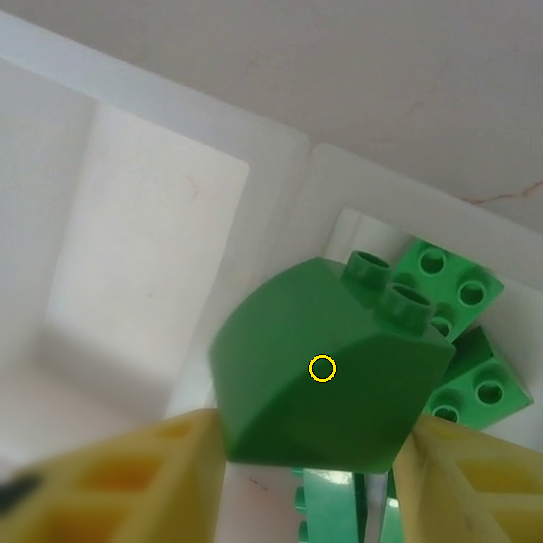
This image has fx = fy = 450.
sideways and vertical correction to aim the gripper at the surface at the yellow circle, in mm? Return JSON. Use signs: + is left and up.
{"left_mm": -2, "up_mm": 24}
